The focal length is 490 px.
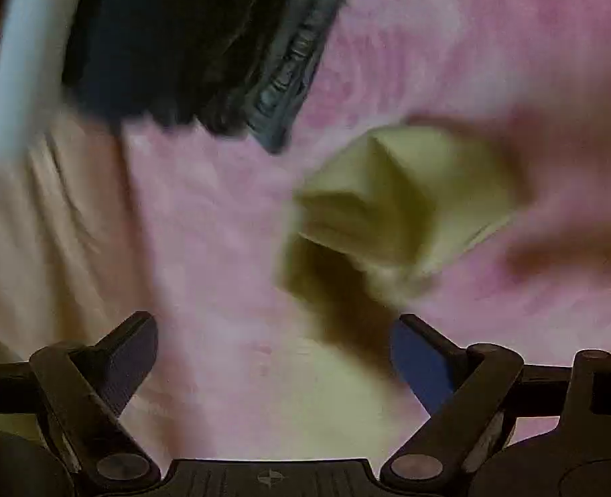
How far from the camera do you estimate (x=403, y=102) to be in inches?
7.65

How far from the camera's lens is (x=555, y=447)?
6.0 cm

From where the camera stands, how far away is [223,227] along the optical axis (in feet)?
1.21

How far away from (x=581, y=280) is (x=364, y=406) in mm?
161

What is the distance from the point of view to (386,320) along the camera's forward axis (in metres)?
0.24

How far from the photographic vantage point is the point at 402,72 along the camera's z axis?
0.19 metres

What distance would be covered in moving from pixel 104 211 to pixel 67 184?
0.05 metres

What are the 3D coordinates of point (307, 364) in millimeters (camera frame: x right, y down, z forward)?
(2, 76, 319)

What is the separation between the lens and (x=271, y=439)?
39.9 cm

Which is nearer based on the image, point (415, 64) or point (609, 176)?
point (609, 176)

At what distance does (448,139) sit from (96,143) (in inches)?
17.68

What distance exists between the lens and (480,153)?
169 mm

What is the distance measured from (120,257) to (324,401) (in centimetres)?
31.9

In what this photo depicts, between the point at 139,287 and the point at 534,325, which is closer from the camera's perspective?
the point at 534,325

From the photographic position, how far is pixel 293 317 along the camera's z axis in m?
0.32

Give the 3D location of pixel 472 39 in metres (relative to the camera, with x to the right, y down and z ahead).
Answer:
(0.061, -0.072, 0.158)

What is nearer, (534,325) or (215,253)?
(534,325)

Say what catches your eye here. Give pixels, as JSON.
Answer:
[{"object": "yellow shirt", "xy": [405, 202]}]
